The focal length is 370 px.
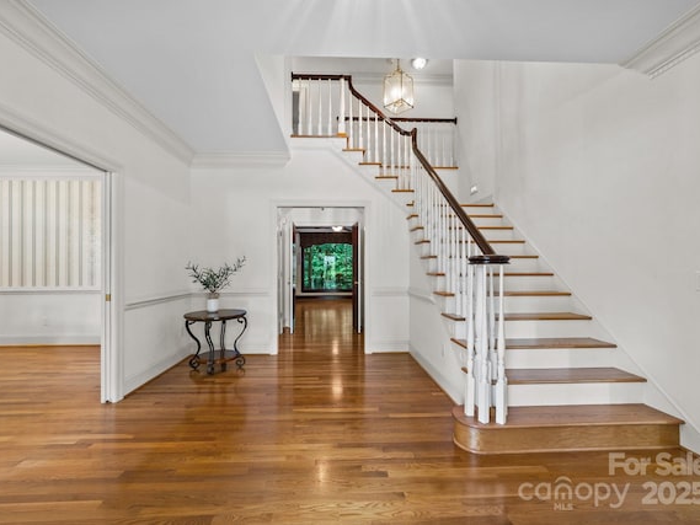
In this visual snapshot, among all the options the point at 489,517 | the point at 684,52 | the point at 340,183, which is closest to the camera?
the point at 489,517

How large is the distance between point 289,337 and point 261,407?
116 inches

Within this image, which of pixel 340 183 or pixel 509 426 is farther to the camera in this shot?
pixel 340 183

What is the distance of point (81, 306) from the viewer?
217 inches

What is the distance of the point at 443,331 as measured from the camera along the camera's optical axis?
3489 mm

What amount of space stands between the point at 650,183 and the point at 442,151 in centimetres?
397

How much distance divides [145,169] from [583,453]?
14.2 feet

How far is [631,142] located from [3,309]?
783 cm

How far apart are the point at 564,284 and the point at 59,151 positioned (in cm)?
433

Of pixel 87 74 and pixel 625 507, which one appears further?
pixel 87 74

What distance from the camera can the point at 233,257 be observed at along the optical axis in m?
4.83

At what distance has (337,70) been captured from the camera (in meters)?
7.33

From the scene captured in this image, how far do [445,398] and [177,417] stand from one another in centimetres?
223

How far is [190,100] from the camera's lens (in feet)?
10.4

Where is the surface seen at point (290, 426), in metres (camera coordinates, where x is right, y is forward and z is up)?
(-0.44, 2.70, -1.21)

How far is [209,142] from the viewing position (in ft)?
14.1

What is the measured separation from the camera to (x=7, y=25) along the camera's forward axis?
197cm

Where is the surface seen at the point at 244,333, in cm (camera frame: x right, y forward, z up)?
(-140, 481, -94)

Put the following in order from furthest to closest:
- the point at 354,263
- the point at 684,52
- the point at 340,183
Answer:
the point at 354,263, the point at 340,183, the point at 684,52

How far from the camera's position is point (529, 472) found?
2.13 meters

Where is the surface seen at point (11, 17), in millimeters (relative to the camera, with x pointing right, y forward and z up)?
(-1848, 1963, 1336)

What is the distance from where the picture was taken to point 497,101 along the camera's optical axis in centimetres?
466

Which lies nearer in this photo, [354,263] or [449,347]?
[449,347]
